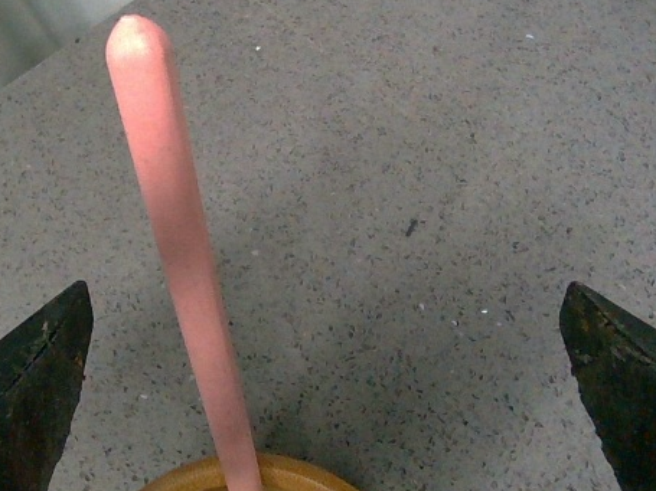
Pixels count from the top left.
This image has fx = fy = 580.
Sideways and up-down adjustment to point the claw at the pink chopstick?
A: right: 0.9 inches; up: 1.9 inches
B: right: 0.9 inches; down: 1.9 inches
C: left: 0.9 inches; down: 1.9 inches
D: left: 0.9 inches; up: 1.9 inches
D: left: 0.9 inches; up: 1.9 inches
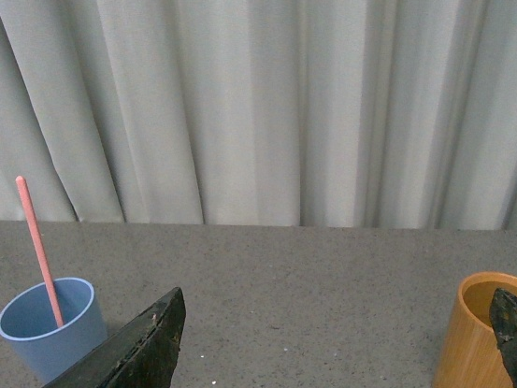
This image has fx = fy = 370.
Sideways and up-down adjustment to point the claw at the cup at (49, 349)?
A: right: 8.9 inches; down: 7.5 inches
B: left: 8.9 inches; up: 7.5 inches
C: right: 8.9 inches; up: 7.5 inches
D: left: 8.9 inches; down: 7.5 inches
D: left: 8.9 inches; down: 7.5 inches
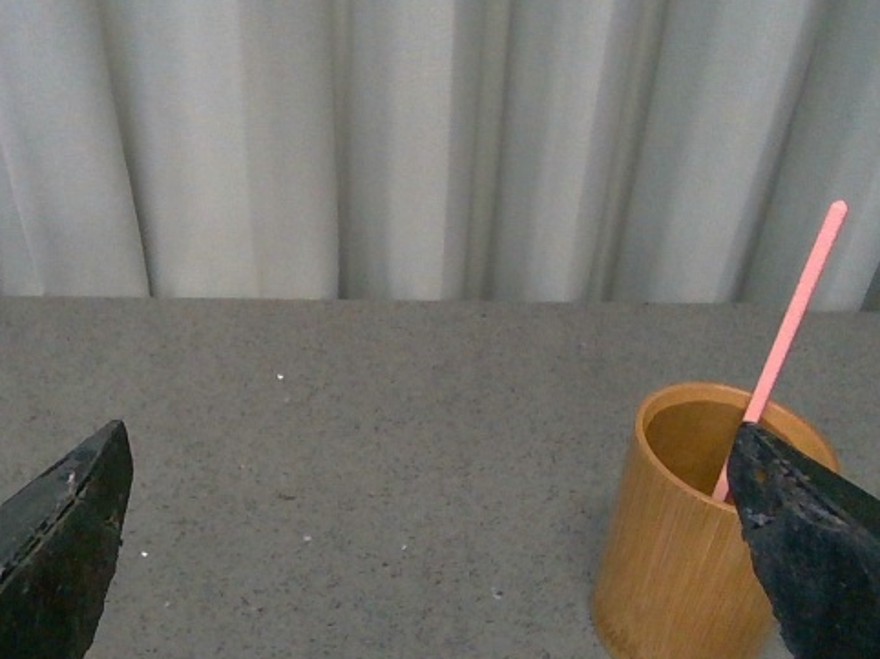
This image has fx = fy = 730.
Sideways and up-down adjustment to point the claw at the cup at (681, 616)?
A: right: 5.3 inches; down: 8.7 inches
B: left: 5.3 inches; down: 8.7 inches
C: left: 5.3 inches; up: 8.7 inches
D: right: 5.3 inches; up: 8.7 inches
A: right: 5.3 inches; down: 8.7 inches
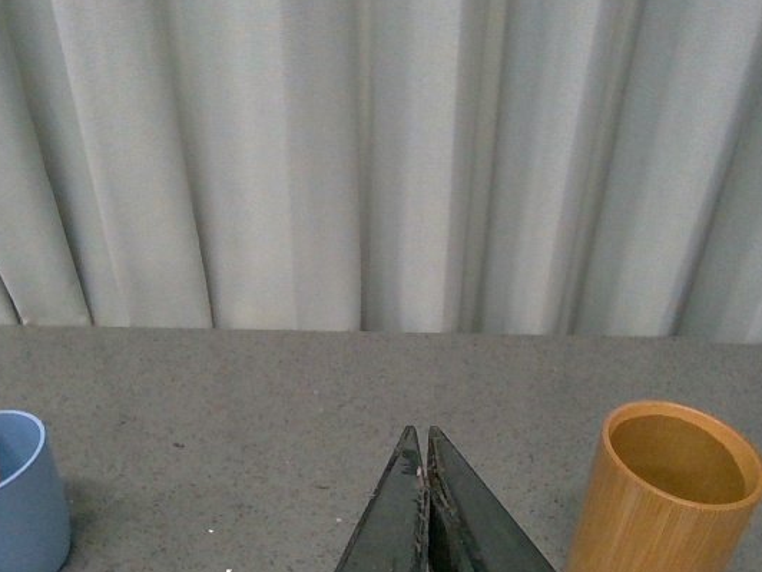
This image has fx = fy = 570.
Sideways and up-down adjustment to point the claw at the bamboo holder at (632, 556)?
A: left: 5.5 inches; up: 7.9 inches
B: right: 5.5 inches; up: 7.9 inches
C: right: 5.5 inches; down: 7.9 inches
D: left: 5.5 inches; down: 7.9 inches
C: right: 5.5 inches; down: 7.9 inches
